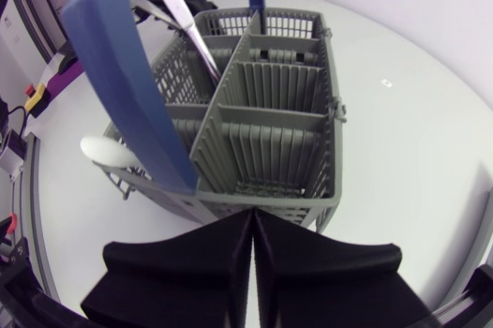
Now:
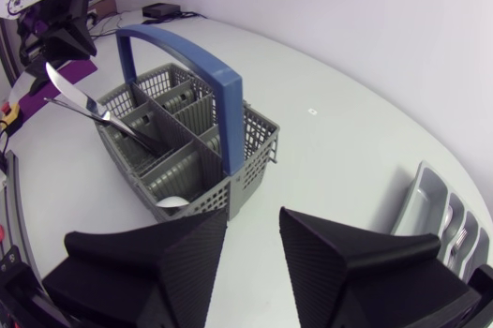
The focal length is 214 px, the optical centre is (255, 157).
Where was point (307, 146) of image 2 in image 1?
[384, 128]
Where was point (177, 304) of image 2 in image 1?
on the gripper
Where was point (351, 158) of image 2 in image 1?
[434, 149]
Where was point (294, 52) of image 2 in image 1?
[356, 16]
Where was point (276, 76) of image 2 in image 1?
[338, 39]
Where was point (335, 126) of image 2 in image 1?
[414, 105]
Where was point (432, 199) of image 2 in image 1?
out of view
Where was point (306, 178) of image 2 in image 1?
[384, 174]
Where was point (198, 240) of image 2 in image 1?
on the gripper
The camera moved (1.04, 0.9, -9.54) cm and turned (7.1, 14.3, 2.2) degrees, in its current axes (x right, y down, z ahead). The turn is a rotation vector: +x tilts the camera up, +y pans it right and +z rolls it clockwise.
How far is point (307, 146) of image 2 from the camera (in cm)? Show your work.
Same point in image 1: (384, 128)
Lens distortion: too large to triangulate
Depth ≈ 37.9 cm
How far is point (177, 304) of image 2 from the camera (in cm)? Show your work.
Same point in image 1: it moves with the camera, so can't triangulate
Depth ≈ 4.4 cm
